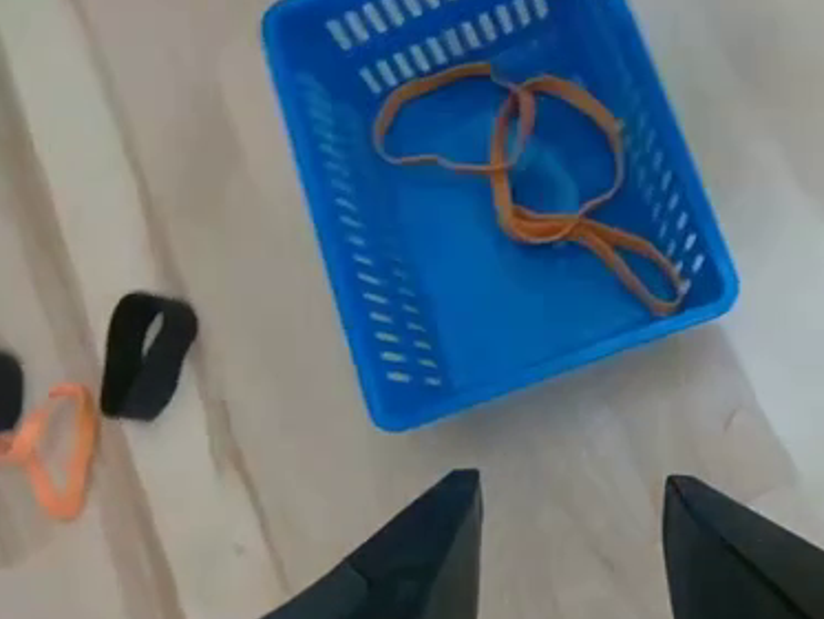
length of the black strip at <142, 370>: 50 mm
